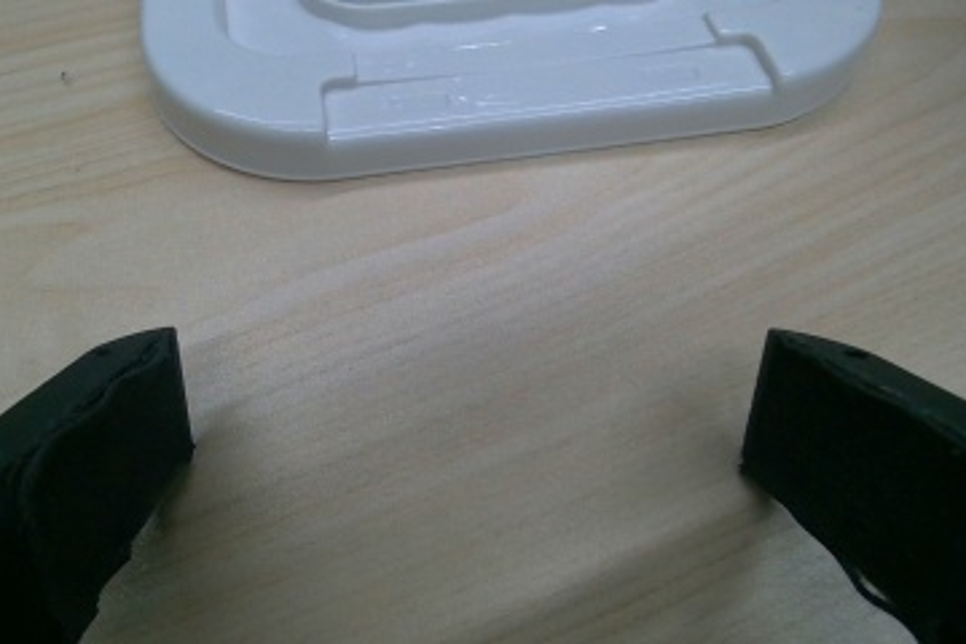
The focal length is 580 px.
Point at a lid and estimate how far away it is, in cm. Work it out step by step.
Pixel: (489, 73)
Edge pixels: (156, 89), (841, 89)
Apparent size = 841 - 156 = 685 px
Actual size ≈ 14.6 cm
Depth = focal length · actual size / apparent size = 580 · 14.6 / 685 = 12.4 cm
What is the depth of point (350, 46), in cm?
13.0
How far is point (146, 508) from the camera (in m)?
0.07
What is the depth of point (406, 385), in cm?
10.2
